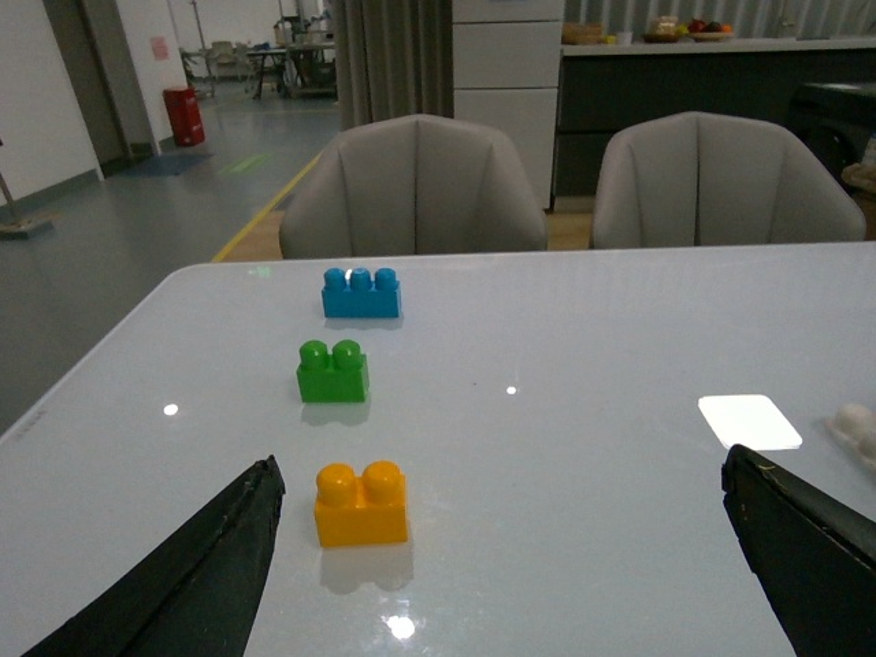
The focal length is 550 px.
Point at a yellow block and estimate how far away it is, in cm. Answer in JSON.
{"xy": [362, 504], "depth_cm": 37.4}
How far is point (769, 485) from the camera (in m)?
0.09
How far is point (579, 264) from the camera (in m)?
0.84
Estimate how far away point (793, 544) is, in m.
0.08
